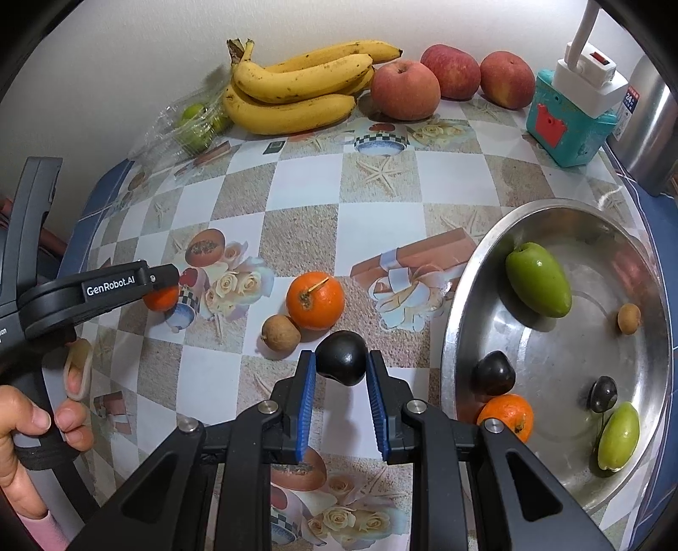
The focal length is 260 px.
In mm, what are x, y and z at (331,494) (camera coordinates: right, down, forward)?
(-4, 137, 136)

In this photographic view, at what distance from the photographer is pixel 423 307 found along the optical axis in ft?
0.541

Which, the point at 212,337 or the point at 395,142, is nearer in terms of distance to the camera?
the point at 212,337

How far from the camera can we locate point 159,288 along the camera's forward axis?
16.4 cm

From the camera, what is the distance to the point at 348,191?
0.670 ft

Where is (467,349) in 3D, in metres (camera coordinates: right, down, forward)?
(0.075, 0.034, 0.135)

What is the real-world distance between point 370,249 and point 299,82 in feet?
0.636

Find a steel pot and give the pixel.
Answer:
(653, 127)

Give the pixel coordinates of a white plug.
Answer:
[585, 87]

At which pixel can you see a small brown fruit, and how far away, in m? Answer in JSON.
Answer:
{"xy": [280, 333], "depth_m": 0.158}

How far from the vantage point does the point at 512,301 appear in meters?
0.151

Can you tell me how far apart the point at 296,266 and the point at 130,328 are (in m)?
0.213

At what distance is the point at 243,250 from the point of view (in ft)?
0.699

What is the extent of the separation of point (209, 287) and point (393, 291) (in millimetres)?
155

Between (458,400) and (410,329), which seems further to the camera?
(410,329)

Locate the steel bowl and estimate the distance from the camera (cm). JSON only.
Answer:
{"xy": [475, 297], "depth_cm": 13.5}

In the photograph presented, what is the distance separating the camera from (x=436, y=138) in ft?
0.681

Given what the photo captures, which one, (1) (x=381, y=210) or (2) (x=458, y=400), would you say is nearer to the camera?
(2) (x=458, y=400)

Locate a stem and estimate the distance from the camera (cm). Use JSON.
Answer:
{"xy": [318, 285], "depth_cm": 15.1}

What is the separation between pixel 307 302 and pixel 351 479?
0.395ft

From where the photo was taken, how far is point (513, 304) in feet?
0.492

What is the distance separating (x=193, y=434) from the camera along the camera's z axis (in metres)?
0.059
